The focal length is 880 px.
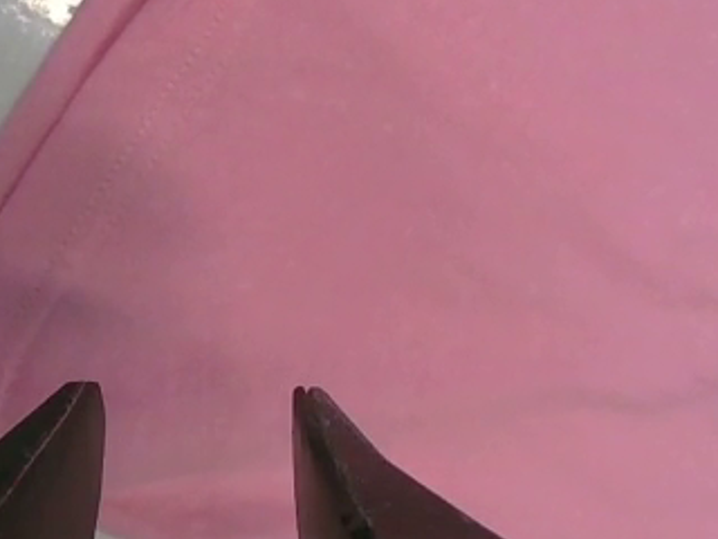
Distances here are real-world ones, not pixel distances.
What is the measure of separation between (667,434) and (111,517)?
0.178 meters

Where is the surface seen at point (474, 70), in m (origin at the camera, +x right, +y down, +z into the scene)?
(0.028, -0.049, 0.220)

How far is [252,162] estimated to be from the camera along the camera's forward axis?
19.6cm

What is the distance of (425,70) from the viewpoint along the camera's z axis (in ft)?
0.699

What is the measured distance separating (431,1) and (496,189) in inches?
2.04

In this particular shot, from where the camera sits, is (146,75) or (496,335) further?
(496,335)

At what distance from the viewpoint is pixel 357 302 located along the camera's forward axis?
22.0 centimetres

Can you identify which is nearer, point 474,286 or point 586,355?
point 474,286

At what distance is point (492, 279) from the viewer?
0.784ft

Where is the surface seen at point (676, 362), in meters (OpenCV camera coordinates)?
(0.096, 0.029, 0.283)

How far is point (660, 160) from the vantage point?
259 mm

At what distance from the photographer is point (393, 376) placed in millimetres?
231

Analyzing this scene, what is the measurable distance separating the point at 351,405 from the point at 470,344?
0.123 feet

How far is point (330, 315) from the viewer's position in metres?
0.216

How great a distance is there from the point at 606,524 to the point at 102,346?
6.96 inches

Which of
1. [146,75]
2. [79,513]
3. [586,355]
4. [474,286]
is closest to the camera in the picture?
[79,513]

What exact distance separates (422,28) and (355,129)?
0.029m

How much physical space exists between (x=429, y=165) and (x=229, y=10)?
6.4 centimetres

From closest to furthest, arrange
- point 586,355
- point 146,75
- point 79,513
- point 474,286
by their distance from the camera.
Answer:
point 79,513 < point 146,75 < point 474,286 < point 586,355

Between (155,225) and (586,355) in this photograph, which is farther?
(586,355)

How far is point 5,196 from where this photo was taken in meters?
0.171

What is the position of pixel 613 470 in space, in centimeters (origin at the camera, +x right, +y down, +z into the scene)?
(7.7, 6.2, 28.1)

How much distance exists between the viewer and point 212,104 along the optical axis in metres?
0.188
